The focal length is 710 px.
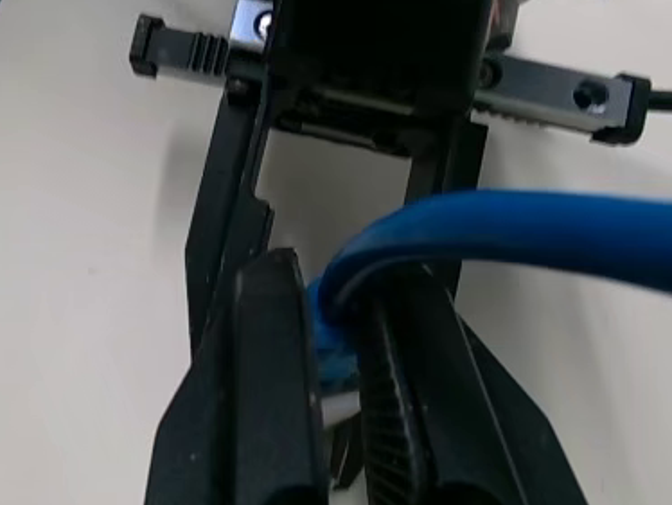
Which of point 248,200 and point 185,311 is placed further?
point 185,311

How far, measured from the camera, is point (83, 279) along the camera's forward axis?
16.7 centimetres

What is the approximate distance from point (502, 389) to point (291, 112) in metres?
0.083

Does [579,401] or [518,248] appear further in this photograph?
[579,401]

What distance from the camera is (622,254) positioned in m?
0.054

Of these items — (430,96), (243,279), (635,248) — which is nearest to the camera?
(635,248)

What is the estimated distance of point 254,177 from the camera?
0.132 metres

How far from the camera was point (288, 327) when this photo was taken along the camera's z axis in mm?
73

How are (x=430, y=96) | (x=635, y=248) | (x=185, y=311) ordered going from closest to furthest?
(x=635, y=248)
(x=430, y=96)
(x=185, y=311)

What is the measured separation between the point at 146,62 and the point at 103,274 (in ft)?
0.173

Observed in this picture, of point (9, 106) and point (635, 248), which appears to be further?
point (9, 106)

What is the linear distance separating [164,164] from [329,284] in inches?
4.78

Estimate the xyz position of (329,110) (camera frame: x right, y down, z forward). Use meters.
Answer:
(-0.001, -0.027, 0.137)

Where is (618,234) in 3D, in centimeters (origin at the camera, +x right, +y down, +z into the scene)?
(2.0, -0.1, 5.4)

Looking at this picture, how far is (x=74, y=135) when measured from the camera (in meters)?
0.191

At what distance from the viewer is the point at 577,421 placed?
0.550 feet

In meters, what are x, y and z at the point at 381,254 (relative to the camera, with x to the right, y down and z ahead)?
(0.004, 0.000, 0.070)

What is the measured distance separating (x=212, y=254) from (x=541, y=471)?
7.8 cm

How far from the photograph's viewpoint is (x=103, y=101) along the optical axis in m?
0.200

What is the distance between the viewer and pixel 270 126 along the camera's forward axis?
0.138 metres

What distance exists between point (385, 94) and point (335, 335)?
0.054 m

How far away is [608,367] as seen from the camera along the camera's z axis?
0.177 m

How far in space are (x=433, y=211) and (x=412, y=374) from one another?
0.64 inches
